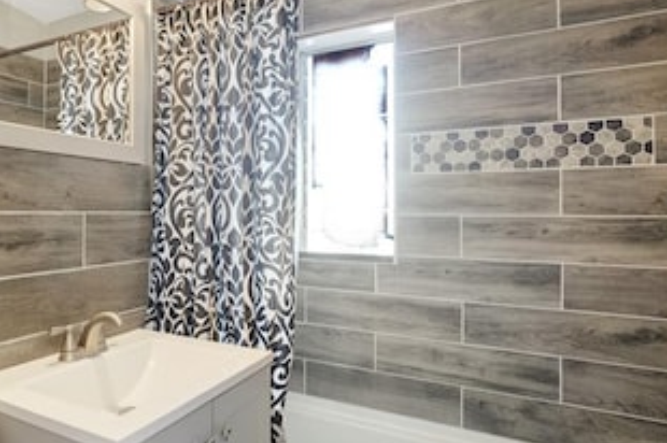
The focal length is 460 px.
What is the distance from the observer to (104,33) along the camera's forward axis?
1.25m

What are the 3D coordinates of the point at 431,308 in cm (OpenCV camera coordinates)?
(33, 35, 202)

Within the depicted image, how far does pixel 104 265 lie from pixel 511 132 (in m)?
1.54

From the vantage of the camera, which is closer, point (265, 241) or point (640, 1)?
point (265, 241)

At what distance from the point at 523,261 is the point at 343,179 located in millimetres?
753

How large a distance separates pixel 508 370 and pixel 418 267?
1.57ft

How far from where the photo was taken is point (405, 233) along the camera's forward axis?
2.03 meters

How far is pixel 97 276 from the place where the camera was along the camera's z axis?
1.24 meters

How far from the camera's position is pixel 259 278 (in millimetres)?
1396

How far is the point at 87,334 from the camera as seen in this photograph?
1.08m

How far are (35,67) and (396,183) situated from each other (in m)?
1.44

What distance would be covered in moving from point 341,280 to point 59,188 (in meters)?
1.29

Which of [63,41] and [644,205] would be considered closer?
[63,41]

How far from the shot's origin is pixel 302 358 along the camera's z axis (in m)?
2.14

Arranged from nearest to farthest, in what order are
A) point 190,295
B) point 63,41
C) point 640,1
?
point 63,41
point 190,295
point 640,1

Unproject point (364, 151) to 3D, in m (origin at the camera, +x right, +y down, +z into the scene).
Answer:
(0.08, -0.31, 2.14)

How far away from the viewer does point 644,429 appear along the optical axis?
1882mm

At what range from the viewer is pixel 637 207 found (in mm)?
1881

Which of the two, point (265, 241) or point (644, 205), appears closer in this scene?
point (265, 241)

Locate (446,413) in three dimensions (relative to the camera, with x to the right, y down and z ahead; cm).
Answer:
(38, 76, 201)

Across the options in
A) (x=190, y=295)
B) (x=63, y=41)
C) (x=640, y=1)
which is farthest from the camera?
(x=640, y=1)

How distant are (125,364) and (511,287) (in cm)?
143

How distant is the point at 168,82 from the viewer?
1449mm
